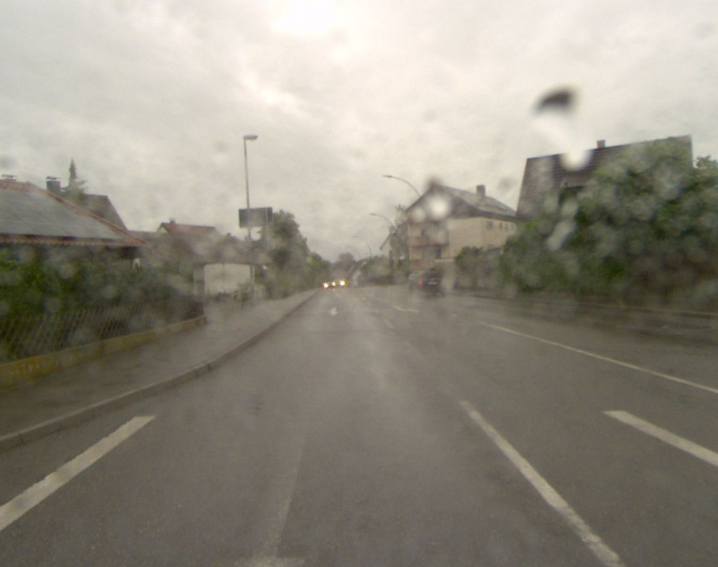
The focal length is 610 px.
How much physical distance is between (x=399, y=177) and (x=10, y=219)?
38924 mm

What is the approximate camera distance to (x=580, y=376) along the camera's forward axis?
8.91 meters

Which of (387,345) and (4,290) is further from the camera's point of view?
(387,345)

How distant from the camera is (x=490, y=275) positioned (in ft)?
116

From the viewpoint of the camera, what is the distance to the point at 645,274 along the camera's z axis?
21684 millimetres

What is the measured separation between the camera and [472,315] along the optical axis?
20.0 metres

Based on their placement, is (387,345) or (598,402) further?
(387,345)

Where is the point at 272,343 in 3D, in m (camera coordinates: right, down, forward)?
(-1.99, 1.36, 13.94)

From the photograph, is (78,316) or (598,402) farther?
(78,316)

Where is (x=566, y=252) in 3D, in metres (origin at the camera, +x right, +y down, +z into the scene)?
(8.68, -1.30, 25.54)

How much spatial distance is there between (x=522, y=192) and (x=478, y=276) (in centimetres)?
713

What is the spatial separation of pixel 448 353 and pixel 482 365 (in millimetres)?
1542

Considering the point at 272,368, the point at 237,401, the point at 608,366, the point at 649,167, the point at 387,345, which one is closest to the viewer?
the point at 237,401

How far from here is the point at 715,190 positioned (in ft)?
65.3

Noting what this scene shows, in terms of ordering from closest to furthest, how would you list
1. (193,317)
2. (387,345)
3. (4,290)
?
1. (4,290)
2. (387,345)
3. (193,317)

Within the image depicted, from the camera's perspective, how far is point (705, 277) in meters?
20.8

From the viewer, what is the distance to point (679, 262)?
21.0m

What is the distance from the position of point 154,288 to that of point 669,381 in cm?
1077

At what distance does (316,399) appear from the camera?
7.90 m

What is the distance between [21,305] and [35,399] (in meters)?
1.60

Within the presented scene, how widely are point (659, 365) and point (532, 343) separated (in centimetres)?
329

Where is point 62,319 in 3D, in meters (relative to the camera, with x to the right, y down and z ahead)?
(-5.03, 0.60, 10.17)

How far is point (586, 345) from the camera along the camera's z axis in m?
12.3
